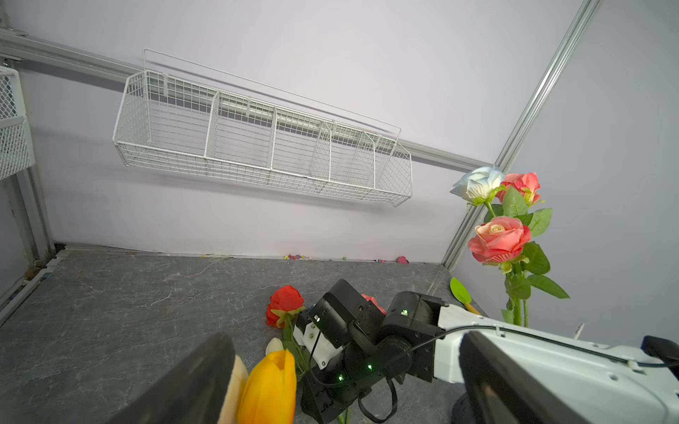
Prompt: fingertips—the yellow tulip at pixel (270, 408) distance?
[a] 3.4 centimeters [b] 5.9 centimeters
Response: [b]

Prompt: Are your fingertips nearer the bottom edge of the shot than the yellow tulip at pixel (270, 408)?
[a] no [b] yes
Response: [a]

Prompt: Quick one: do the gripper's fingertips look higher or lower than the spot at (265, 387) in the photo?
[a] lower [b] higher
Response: [b]

